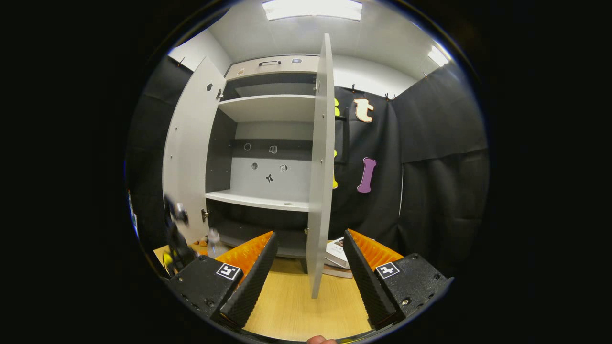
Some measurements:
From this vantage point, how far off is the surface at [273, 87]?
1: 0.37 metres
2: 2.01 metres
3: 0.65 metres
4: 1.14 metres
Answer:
3: 0.65 metres
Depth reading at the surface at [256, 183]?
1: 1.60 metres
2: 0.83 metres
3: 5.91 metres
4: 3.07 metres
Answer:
2: 0.83 metres
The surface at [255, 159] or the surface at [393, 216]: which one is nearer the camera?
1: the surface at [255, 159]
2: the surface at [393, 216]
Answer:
1: the surface at [255, 159]
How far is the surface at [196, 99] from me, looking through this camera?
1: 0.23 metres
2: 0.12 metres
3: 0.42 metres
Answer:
3: 0.42 metres
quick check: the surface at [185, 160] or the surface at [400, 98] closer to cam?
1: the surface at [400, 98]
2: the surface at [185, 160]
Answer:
2: the surface at [185, 160]
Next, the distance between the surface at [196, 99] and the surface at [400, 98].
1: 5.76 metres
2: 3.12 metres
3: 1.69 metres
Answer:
3: 1.69 metres
